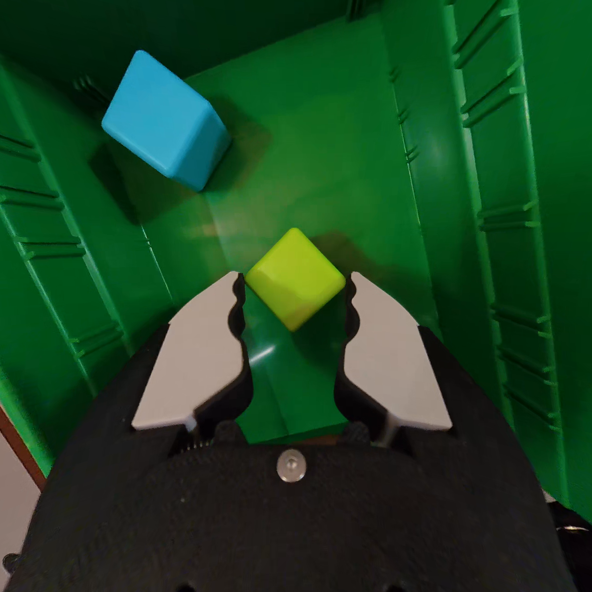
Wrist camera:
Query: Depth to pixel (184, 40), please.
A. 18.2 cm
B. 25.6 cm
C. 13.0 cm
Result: C
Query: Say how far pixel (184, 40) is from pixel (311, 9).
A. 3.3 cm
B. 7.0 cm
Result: B
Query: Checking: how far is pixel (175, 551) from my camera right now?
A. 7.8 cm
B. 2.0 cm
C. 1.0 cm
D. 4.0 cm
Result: D
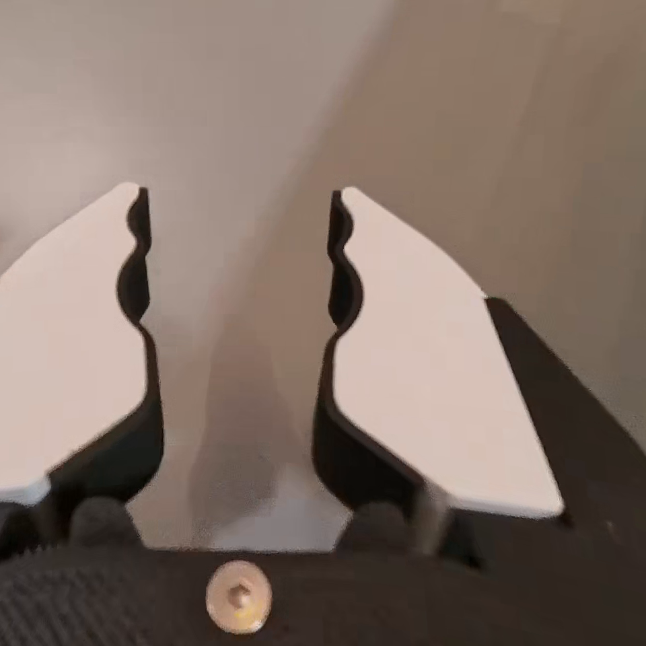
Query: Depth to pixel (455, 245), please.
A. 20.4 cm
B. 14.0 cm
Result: A
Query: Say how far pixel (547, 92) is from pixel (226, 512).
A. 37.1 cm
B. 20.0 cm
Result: B
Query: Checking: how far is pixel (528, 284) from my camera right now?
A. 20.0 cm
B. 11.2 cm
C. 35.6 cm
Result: A
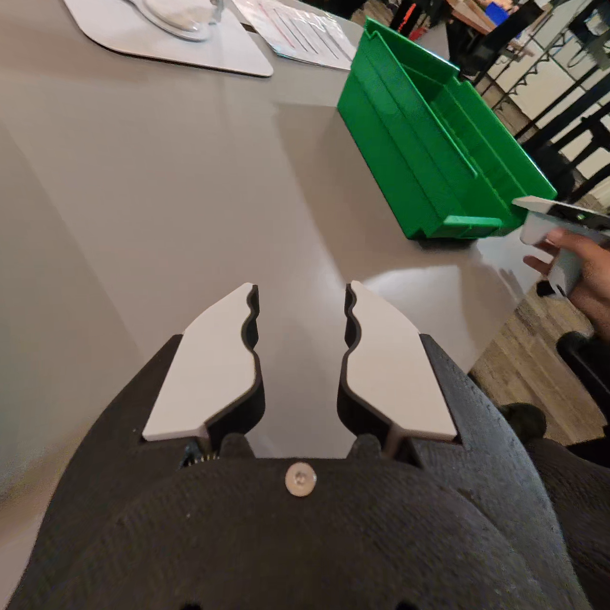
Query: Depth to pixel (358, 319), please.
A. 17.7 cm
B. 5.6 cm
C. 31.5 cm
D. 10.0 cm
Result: D
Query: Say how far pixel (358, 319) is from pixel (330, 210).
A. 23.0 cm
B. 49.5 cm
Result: A
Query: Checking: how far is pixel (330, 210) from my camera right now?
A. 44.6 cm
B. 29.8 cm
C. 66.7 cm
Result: B
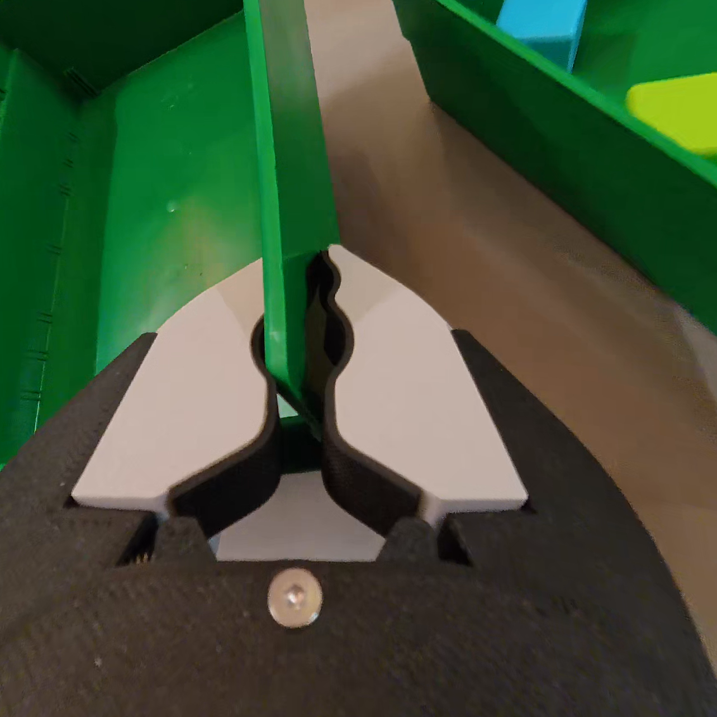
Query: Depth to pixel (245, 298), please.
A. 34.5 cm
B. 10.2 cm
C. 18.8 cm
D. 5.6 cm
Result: B
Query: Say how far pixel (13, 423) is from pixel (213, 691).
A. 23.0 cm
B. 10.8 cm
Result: A
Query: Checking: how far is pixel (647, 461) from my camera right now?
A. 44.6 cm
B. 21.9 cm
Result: B
